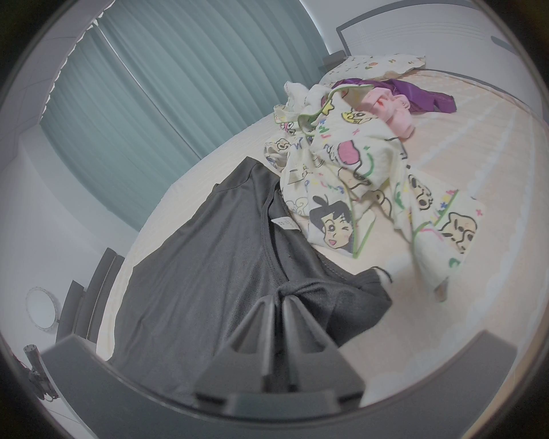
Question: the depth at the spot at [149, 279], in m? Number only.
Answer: 0.267

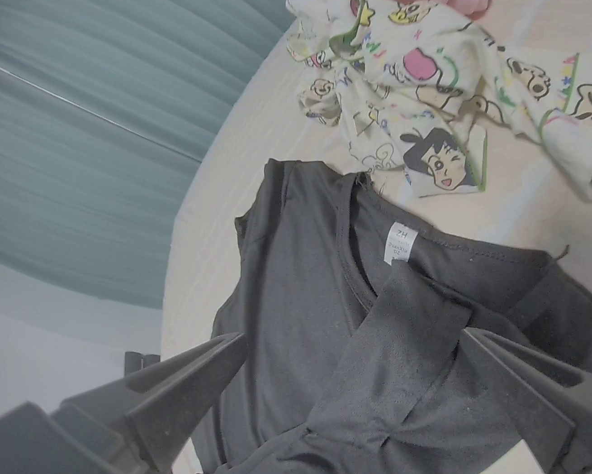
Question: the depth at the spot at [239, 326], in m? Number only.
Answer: 0.308

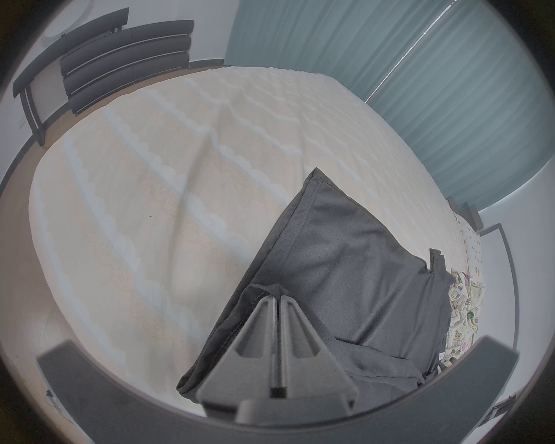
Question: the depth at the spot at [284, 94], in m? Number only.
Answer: 0.307

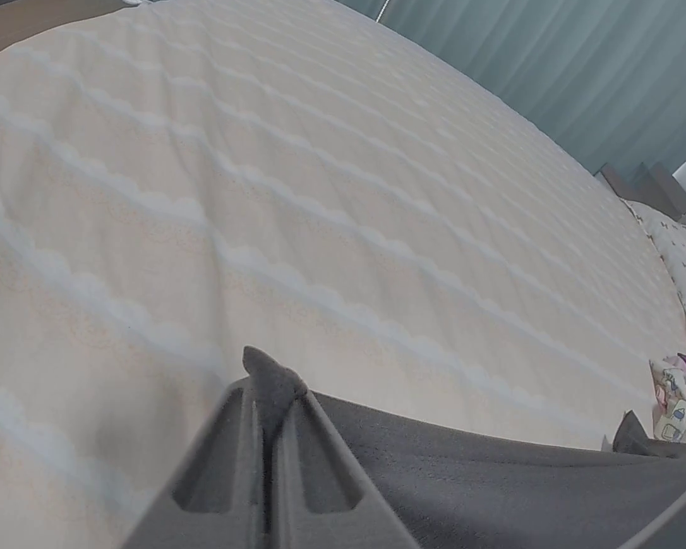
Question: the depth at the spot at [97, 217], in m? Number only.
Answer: 0.165

